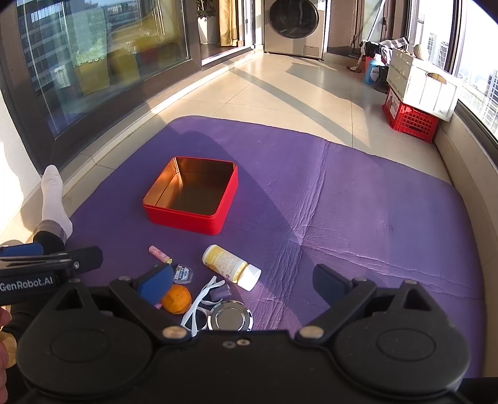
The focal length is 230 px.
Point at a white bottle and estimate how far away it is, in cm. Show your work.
Pixel: (217, 258)
Edges: (204, 252), (256, 282)
Span in the image = √((256 - 204)² + (282 - 252)²) = 60 px
Physical span ≈ 11.2 cm
Distance from the camera = focal length × physical span / span in the image = 230 × 11.2 / 60 = 42.9 cm
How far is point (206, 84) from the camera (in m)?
1.255
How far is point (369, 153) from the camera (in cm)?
74.5
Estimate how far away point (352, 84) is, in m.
1.358
